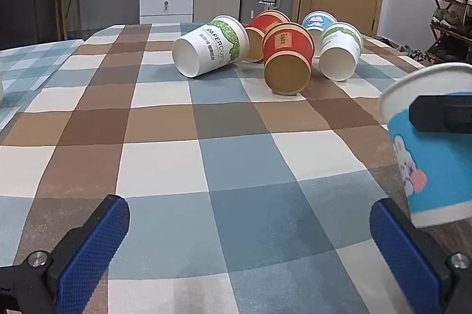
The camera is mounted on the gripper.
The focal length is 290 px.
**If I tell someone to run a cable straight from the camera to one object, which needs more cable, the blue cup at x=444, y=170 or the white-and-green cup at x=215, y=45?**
the white-and-green cup

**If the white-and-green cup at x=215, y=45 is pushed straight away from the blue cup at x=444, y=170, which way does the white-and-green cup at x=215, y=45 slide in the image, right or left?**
left

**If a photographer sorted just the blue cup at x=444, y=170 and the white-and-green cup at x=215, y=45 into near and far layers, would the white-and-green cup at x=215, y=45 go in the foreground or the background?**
the background

